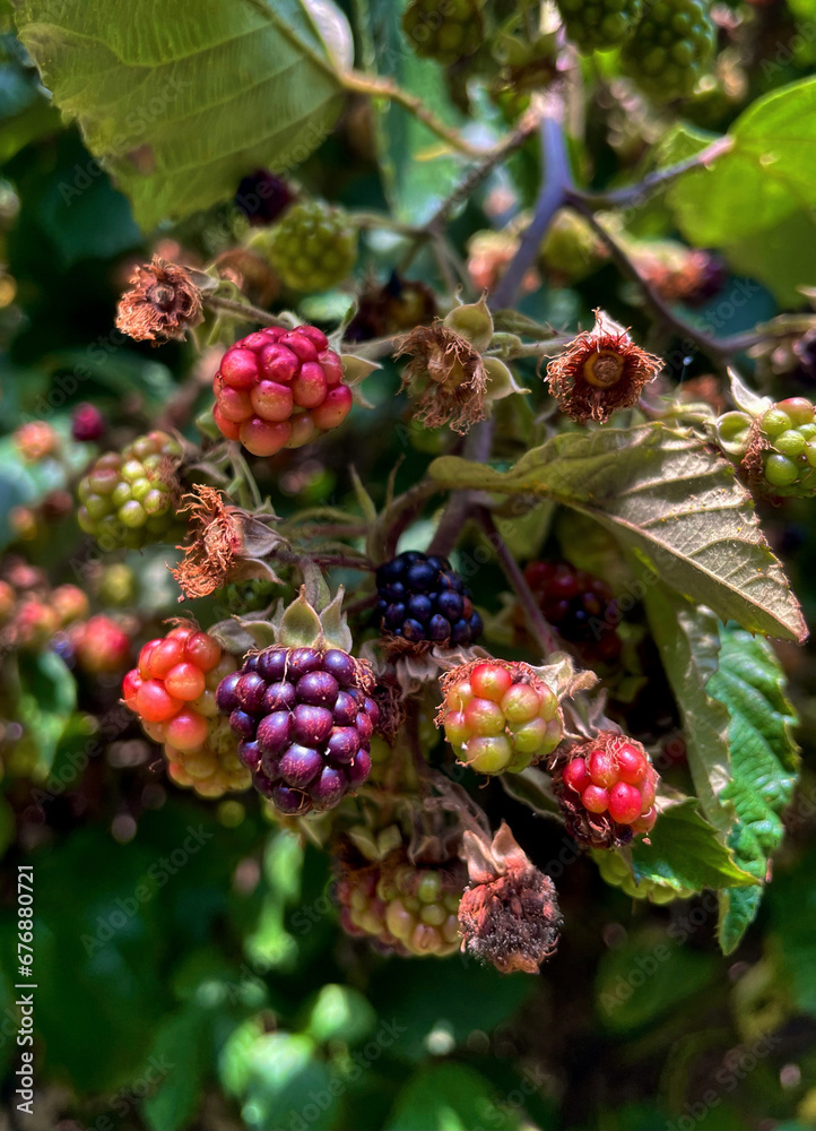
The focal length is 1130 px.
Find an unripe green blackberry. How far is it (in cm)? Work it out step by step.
Pixel: (401, 905)
Edges: (336, 888), (458, 920)
Apparent size = √((458 − 336)² + (920 − 888)²) = 126 px
Physical size ≈ 1.7 cm
Distance = focal length × physical size ÷ apparent size = 1130 × 1.7 ÷ 126 = 15.2 cm
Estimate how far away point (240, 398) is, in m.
0.141
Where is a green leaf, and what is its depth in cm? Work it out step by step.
Pixel: (659, 516)
Edges: (442, 458), (798, 604)
Apparent size = √((798 − 442)² + (604 − 458)²) = 385 px
Physical size ≈ 5.0 cm
Distance = focal length × physical size ÷ apparent size = 1130 × 5.0 ÷ 385 = 14.7 cm
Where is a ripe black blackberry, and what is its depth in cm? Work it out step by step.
Pixel: (302, 724)
Edges: (277, 647), (329, 808)
Apparent size = √((329 − 277)² + (808 − 647)²) = 169 px
Physical size ≈ 2.0 cm
Distance = focal length × physical size ÷ apparent size = 1130 × 2.0 ÷ 169 = 13.4 cm
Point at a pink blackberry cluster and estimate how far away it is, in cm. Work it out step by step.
Pixel: (279, 389)
Edges: (214, 417), (341, 362)
Apparent size = √((341 − 214)² + (417 − 362)²) = 138 px
Physical size ≈ 1.7 cm
Distance = focal length × physical size ÷ apparent size = 1130 × 1.7 ÷ 138 = 13.9 cm
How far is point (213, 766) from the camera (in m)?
0.149
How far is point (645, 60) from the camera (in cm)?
19.1
